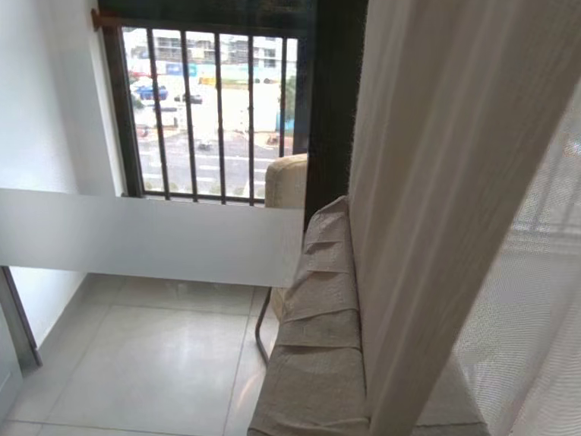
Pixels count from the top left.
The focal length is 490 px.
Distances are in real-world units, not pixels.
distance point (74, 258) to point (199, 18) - 1.54 m.
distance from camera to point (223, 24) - 1.72 m.
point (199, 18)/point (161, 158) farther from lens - Point (161, 158).
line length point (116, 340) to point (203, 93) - 0.97 m.
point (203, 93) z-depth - 1.85 m.
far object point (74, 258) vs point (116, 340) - Point (116, 340).
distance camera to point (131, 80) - 1.83 m.
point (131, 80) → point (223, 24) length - 0.40 m.
